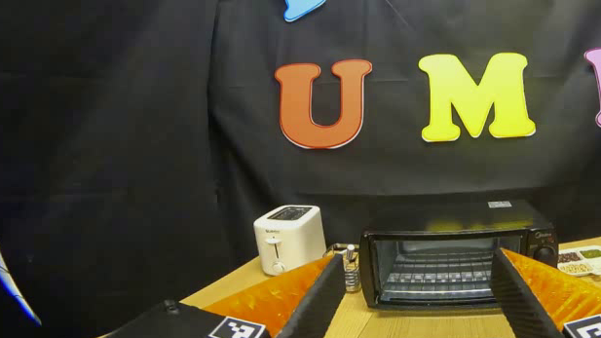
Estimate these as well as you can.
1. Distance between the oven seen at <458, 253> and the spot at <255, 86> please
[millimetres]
Around 808 millimetres, point to point.
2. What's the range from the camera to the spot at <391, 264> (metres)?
Depth: 0.606 metres.
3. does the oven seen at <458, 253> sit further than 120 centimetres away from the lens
No.
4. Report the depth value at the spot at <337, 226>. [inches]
About 36.6 inches from the camera.
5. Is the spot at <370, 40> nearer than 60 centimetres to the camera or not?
No.
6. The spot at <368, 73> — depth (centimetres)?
The camera is 87.1 centimetres from the spot at <368, 73>.
